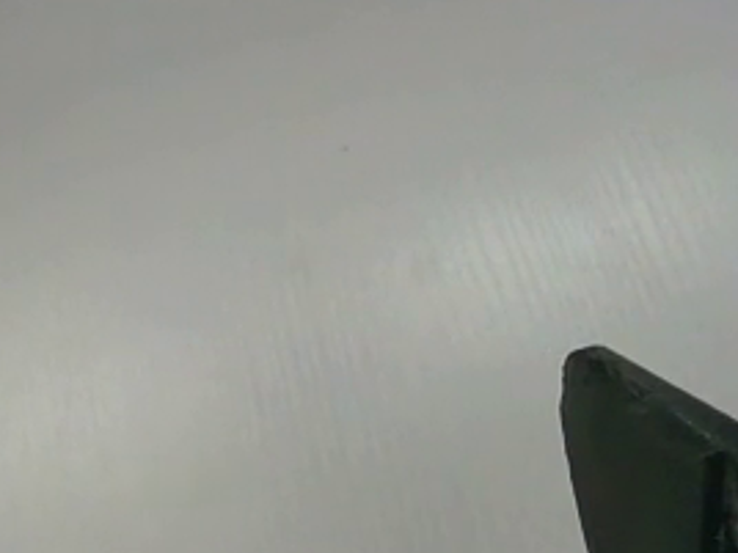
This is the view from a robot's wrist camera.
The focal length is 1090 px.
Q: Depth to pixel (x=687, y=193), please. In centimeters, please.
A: 35.9 cm
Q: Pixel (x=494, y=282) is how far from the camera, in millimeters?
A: 362 mm
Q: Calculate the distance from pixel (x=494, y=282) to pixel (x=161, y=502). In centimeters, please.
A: 13.3 cm
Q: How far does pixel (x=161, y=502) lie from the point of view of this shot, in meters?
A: 0.358 m
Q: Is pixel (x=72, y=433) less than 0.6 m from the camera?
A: yes
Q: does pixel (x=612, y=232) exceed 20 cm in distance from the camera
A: yes
